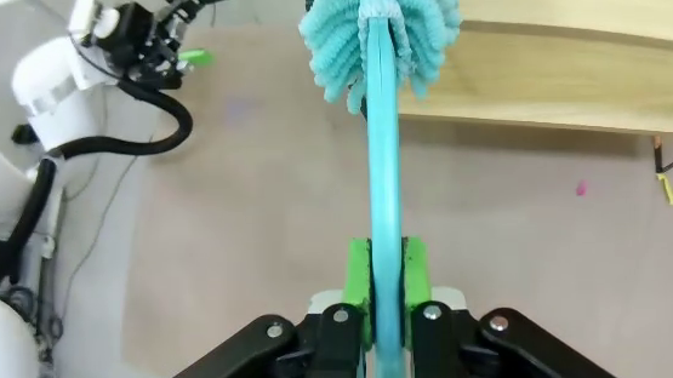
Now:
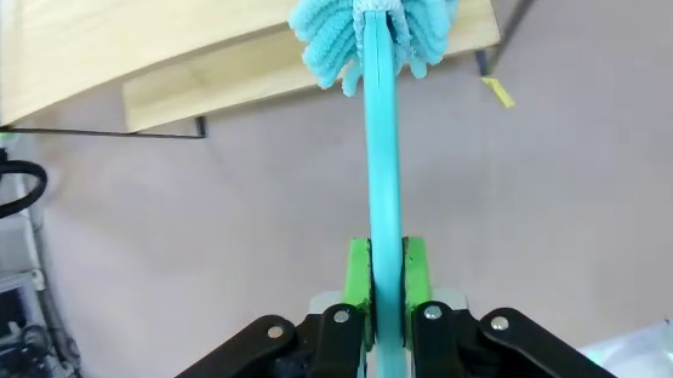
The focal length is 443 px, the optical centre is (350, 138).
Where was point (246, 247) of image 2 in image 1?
hidden
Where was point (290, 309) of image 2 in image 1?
hidden
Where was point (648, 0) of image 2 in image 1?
out of view
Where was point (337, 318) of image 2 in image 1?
on the gripper
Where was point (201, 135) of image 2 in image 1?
hidden
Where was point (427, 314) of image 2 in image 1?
on the gripper
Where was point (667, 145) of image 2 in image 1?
out of view
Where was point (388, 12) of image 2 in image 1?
moved
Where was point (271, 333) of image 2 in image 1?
on the gripper
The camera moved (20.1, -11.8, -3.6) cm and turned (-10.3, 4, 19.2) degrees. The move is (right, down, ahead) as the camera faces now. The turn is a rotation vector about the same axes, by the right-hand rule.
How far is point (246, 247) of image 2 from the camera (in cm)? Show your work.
Same point in image 1: hidden, so can't triangulate
Estimated depth ≈ 61.1 cm
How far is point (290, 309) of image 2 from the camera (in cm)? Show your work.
Same point in image 1: hidden, so can't triangulate
Estimated depth ≈ 59.3 cm
